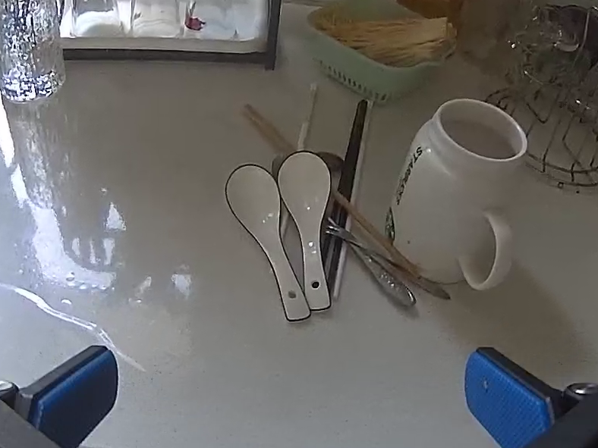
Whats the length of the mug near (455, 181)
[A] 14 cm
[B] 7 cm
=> A
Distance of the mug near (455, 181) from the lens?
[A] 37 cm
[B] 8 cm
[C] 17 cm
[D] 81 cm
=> A
